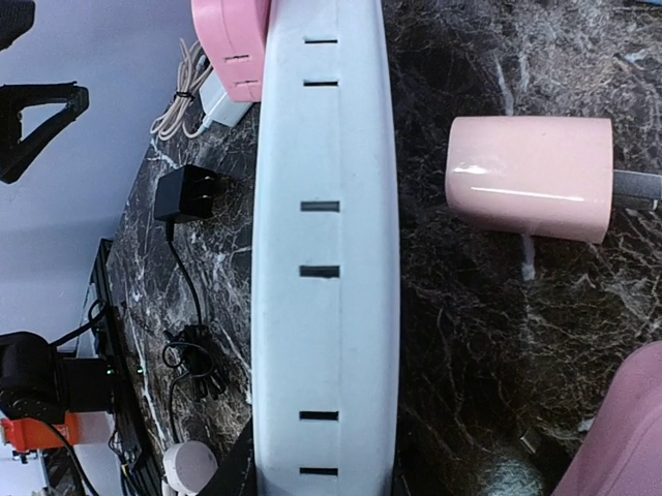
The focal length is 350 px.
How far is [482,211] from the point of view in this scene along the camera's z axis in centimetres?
8.3

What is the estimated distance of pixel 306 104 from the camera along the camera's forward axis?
74 mm

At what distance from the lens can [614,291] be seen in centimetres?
8.3

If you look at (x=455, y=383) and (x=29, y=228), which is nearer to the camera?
(x=455, y=383)

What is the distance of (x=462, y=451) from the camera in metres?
0.068

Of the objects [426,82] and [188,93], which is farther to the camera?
[188,93]

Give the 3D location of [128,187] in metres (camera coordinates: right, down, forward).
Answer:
(-0.263, -0.083, 0.430)

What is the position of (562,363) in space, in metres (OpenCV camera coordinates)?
(0.077, 0.037, 0.091)

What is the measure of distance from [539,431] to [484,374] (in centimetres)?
2.9

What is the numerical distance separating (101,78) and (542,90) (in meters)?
0.416

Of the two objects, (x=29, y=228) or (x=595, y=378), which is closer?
(x=595, y=378)

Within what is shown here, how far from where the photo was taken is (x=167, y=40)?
0.330 m

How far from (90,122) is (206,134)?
0.209 m

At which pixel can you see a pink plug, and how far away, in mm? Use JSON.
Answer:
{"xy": [528, 176], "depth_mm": 70}

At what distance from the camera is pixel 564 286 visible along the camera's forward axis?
0.311ft

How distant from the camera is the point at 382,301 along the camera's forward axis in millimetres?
67

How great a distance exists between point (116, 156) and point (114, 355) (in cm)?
24.6

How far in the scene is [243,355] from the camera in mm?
196
